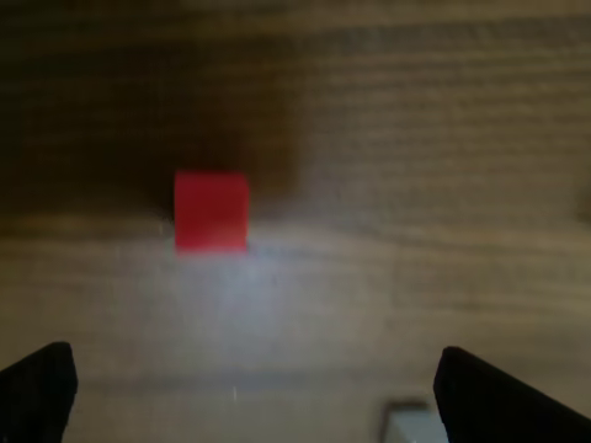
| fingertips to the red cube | 66 millimetres |
